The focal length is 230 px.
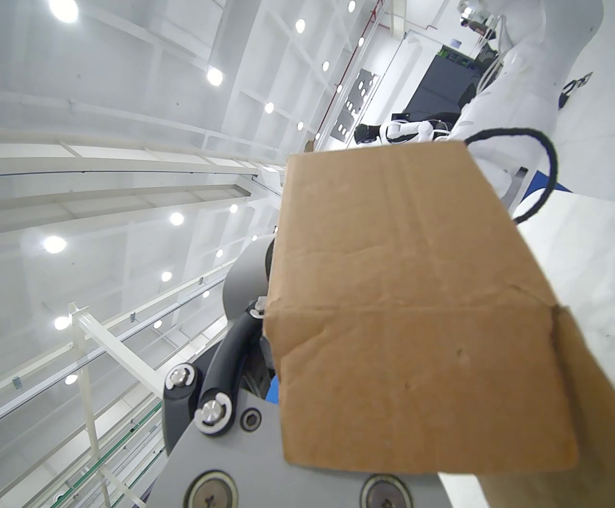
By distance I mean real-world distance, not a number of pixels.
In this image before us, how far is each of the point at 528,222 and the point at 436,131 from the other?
2.008 metres

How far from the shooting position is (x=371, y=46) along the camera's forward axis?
658.9 cm

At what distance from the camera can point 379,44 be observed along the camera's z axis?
6.497 metres

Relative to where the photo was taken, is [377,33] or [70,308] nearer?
[70,308]

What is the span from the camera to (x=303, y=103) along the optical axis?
19.410ft

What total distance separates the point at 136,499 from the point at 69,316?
16.690 feet

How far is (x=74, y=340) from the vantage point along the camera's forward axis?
320.6cm

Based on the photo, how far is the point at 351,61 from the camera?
6.690 m

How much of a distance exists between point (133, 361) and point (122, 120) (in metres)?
3.160

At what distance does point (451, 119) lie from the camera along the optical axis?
2.099 metres

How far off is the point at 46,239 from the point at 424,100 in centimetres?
746.7

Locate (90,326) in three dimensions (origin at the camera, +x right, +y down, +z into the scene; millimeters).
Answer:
(-2768, 877, 2897)

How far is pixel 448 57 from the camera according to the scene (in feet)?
16.254

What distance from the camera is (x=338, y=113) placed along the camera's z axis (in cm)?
728.1

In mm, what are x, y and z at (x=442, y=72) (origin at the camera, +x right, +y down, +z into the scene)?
(3316, -4339, 4998)

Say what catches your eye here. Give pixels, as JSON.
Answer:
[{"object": "carton", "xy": [407, 313]}]
